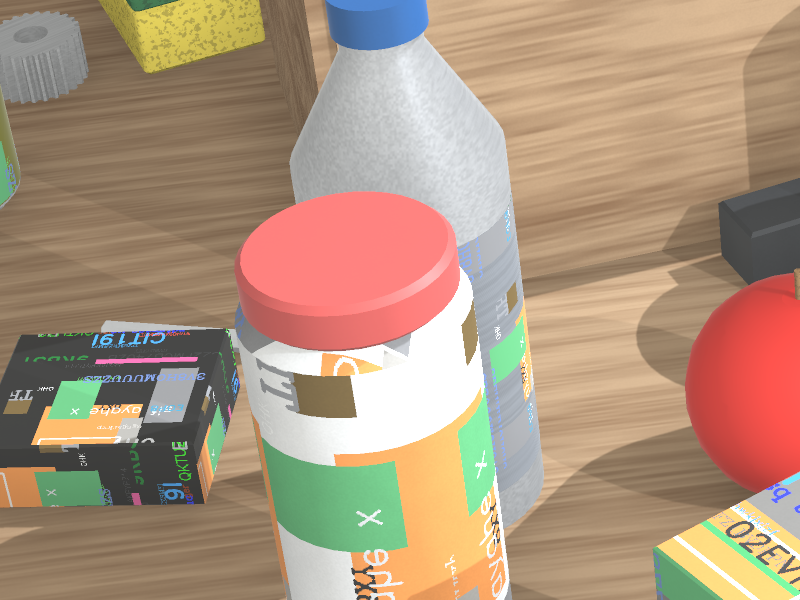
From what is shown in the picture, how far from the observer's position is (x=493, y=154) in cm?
81.2

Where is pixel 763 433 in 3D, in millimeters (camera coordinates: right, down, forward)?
(112, 41, 828)

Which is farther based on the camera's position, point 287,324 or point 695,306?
point 695,306

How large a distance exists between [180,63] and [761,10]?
309 mm

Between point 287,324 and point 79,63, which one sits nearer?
point 287,324

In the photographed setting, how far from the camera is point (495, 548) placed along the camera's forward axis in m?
0.792

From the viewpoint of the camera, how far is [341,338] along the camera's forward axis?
2.386ft

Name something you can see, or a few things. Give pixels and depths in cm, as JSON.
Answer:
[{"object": "jar", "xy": [370, 402], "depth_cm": 73.6}]

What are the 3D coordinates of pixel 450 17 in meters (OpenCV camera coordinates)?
(0.018, -0.098, 0.931)

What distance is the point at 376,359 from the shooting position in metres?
0.732

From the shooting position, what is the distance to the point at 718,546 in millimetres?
708

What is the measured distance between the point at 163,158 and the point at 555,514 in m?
0.299

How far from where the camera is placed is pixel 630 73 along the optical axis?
0.956 metres

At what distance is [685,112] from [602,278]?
69 mm

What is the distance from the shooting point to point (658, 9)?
0.944 meters

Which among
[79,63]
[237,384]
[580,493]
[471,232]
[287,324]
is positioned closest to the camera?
[287,324]

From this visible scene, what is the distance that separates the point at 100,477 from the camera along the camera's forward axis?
90.2 cm

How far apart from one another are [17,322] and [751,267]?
276mm
